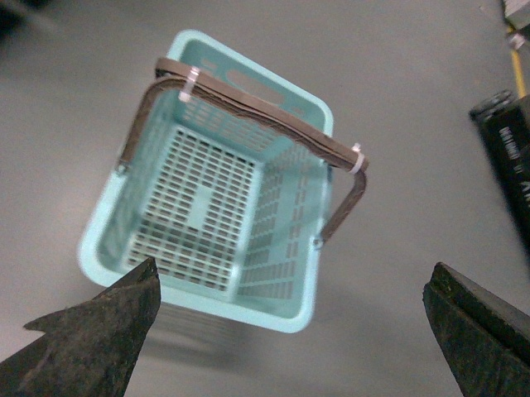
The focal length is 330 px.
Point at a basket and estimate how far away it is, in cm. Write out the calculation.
Pixel: (308, 298)
Opposite edges: (124, 147), (331, 235)
Size in the image = √((331 − 124)² + (235 − 147)²) = 225 px
True size ≈ 28.0 cm
Distance = focal length × true size ÷ size in the image = 330 × 28.0 ÷ 225 = 41.1 cm
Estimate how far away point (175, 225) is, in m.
0.56
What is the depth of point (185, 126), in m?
0.62
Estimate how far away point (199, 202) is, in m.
0.60
